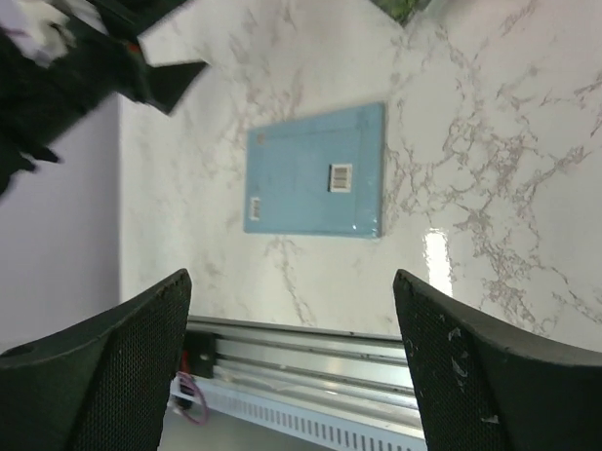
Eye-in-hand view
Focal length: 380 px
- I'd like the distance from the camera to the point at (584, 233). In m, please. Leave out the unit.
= 0.308
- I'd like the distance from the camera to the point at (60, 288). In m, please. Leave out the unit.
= 0.802
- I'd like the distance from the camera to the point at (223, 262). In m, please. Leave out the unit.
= 0.598
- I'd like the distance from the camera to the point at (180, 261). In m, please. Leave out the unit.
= 0.675
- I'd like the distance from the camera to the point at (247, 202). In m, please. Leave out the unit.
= 0.563
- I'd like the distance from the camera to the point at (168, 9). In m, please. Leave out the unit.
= 0.346
